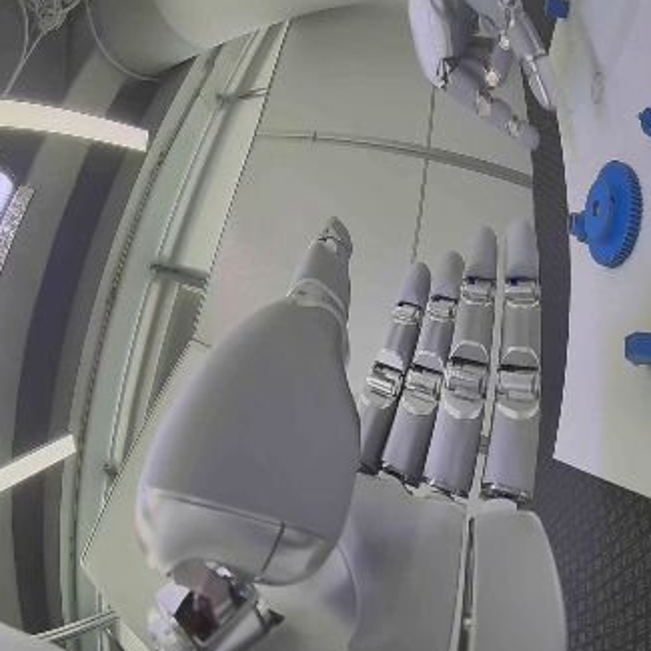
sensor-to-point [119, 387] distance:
170 centimeters
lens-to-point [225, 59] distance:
186 centimeters
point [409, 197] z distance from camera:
103 centimeters
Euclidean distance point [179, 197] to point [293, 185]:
128 centimeters
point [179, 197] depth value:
188 centimeters
